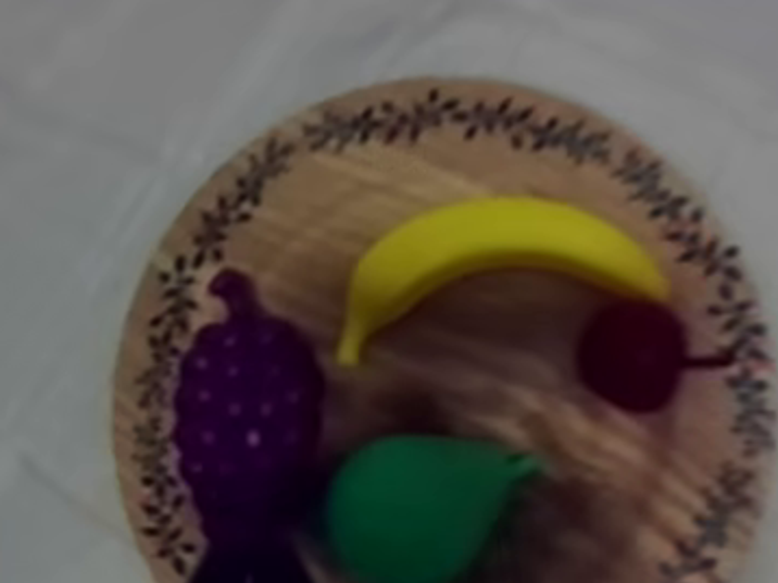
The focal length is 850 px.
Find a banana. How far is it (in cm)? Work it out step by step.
Location: (494, 257)
Edges: (347, 296), (630, 236)
Span in pixels = √((630 - 347)² + (296 - 236)²) = 289 px
Physical span ≈ 12.5 cm
Depth = focal length × physical span / span in pixels = 850 × 12.5 / 289 = 36.8 cm
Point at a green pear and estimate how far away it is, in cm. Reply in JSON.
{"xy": [416, 512], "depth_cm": 31.6}
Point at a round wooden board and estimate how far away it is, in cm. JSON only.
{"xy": [196, 246], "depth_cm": 41.1}
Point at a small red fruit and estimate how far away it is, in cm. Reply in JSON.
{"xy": [631, 351], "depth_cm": 31.1}
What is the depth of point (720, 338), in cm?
33.0
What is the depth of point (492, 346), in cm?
36.8
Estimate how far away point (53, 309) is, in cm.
43.9
